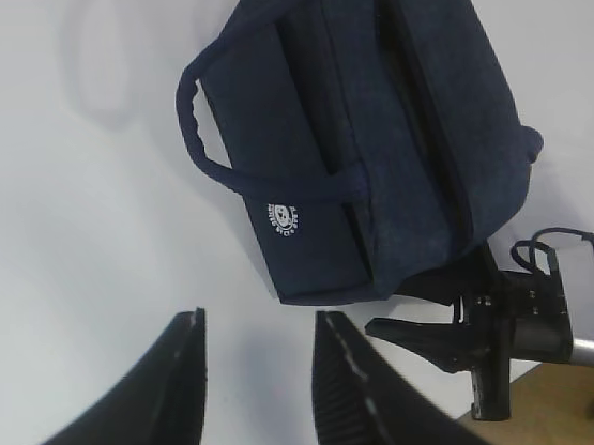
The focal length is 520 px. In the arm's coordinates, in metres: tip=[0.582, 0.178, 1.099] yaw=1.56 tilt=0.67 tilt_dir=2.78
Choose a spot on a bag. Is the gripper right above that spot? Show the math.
Bag: at (380, 132)
Where the gripper would land: (152, 353)
Offset right in the image ≈ 0.101 m
Offset up in the image ≈ 0.118 m
Image right, in the arm's axes = (cos(yaw), sin(yaw)) = (cos(1.56), sin(1.56)) = (0.011, 1.000)
Image up, in the arm's axes = (-sin(yaw), cos(yaw)) = (-1.000, 0.011)
Move = offset right · image right + offset up · image up = 0.101 · (0.011, 1.000) + 0.118 · (-1.000, 0.011) = (-0.117, 0.102) m
Goal = tip + move = (0.582, 0.178) + (-0.117, 0.102) = (0.465, 0.280) m
Distance to move = √((-0.117)² + 0.102²) = 0.155 m
Lined up (within 0.02 m)? 0.155 ≥ 0.02, so no
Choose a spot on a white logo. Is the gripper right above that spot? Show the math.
White logo: at (284, 217)
Where the gripper would land: (152, 353)
Offset right in the image ≈ 0.072 m
Offset up in the image ≈ 0.087 m
Image right, in the arm's axes = (cos(yaw), sin(yaw)) = (cos(1.56), sin(1.56)) = (0.011, 1.000)
Image up, in the arm's axes = (-sin(yaw), cos(yaw)) = (-1.000, 0.011)
Move = offset right · image right + offset up · image up = 0.072 · (0.011, 1.000) + 0.087 · (-1.000, 0.011) = (-0.086, 0.073) m
Goal = tip + move = (0.582, 0.178) + (-0.086, 0.073) = (0.496, 0.251) m
Distance to move = √((-0.086)² + 0.073²) = 0.113 m
Lined up (within 0.02 m)? 0.113 ≥ 0.02, so no
